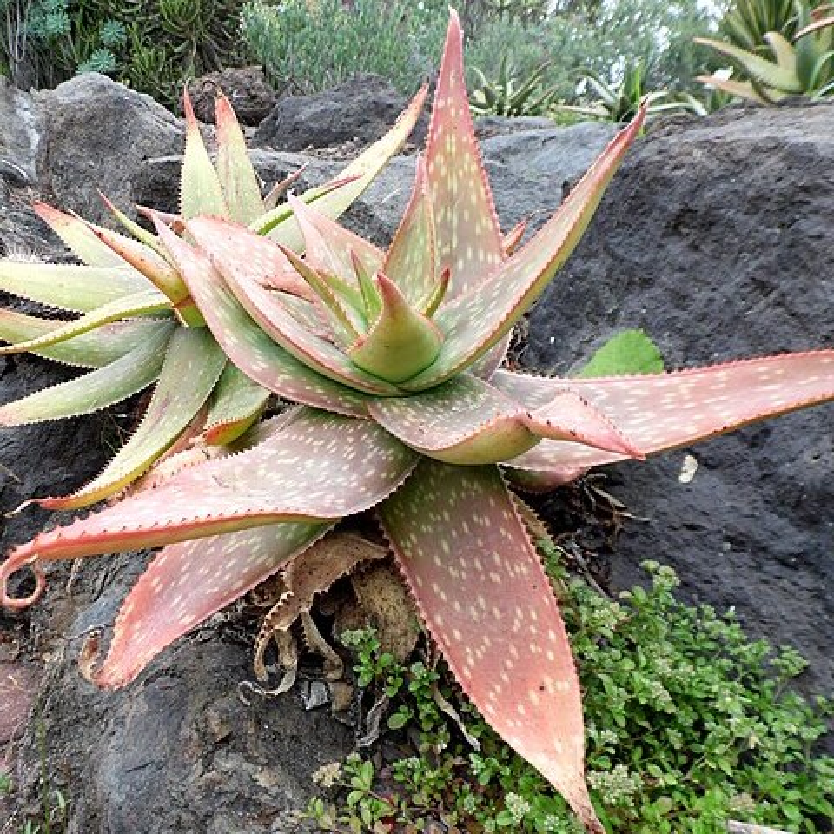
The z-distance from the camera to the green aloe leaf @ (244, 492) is 76 cm.
